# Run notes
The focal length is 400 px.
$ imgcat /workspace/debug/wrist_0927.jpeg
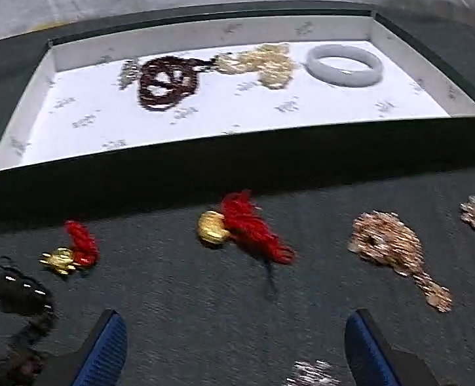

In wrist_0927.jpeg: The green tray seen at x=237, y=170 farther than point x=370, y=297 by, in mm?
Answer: 45
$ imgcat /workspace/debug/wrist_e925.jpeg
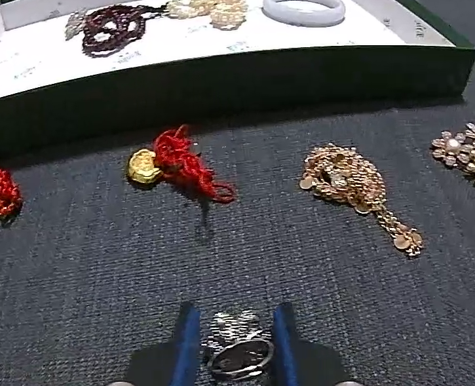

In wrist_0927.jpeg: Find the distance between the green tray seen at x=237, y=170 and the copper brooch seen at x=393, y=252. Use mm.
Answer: 92
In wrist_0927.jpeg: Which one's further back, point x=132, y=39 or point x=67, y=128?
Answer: point x=132, y=39
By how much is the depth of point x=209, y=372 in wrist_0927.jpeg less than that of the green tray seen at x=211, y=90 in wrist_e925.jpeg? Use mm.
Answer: 42
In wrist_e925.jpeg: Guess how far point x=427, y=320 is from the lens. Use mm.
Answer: 125
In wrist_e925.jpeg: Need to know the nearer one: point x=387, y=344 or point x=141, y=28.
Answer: point x=387, y=344
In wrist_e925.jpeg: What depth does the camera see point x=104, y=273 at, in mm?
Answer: 140
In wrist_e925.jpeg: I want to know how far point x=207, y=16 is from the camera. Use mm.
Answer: 296
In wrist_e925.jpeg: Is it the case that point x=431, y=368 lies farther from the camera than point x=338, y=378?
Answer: Yes.
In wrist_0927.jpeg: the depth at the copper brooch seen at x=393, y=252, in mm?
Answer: 183
